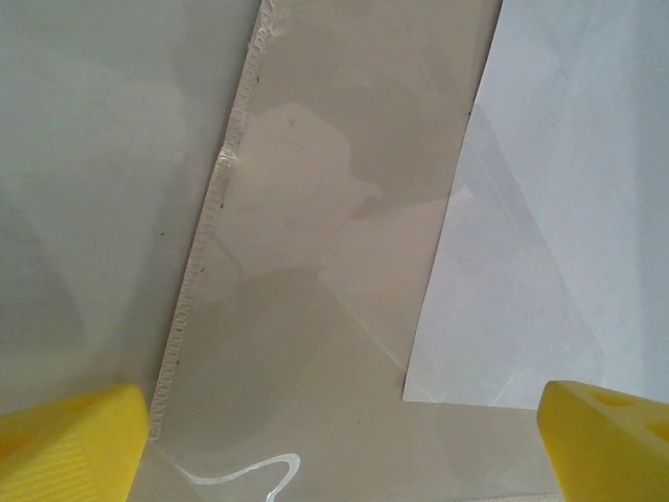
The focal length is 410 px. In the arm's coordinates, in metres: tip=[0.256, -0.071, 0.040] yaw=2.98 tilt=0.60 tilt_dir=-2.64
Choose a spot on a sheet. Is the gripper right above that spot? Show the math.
Sheet: at (564, 210)
Where the gripper would land: (299, 368)
Offset right in the picture ≈ 0.114 m
Offset up in the picture ≈ 0.043 m
Picture right, in the arm's axes = (cos(yaw), sin(yaw)) = (cos(2.98), sin(2.98)) = (-0.987, 0.161)
Picture up, in the arm's axes = (-sin(yaw), cos(yaw)) = (-0.161, -0.987)
Move = offset right × picture right + offset up × picture up = 0.114 × (-0.987, 0.161) + 0.043 × (-0.161, -0.987) = (-0.119, -0.024) m
Goal = tip + move = (0.256, -0.071) + (-0.119, -0.024) = (0.137, -0.095) m
Length of the move = √((-0.119)² + (-0.024)²) = 0.121 m
Lined up (within 0.02 m)? 0.121 ≥ 0.02, so no
